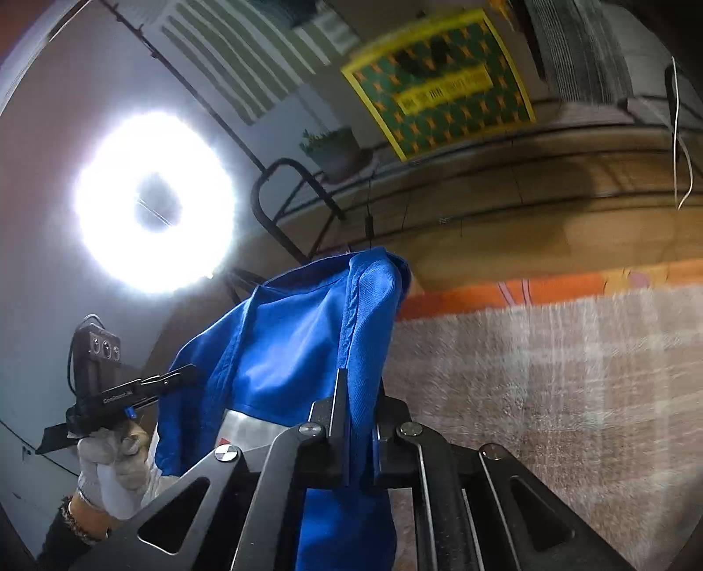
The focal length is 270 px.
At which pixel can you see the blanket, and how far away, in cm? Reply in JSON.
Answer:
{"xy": [549, 377], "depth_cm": 11.5}

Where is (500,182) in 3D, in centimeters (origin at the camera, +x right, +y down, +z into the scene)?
(43.2, -36.5, 65.8)

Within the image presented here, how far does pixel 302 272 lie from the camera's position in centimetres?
24.1

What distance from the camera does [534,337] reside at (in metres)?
0.133

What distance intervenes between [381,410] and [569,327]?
0.403 feet

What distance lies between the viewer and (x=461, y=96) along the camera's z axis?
39.8 centimetres

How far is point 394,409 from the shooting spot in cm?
9.2

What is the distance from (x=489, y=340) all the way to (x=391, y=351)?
0.070 m

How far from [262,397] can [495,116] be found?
0.627 m

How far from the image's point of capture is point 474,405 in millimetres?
132

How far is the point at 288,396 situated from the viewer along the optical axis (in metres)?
0.183

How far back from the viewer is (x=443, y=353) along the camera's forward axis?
165 millimetres

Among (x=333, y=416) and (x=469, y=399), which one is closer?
(x=333, y=416)

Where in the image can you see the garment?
(299, 347)

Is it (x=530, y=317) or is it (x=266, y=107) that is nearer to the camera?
(x=530, y=317)

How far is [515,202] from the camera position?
0.589m

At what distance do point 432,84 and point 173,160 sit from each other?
1.654 ft

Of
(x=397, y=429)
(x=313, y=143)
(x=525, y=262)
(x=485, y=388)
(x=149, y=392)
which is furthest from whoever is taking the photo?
(x=313, y=143)

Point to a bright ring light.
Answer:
[154,206]

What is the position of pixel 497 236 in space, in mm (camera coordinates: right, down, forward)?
(351, -172, 584)
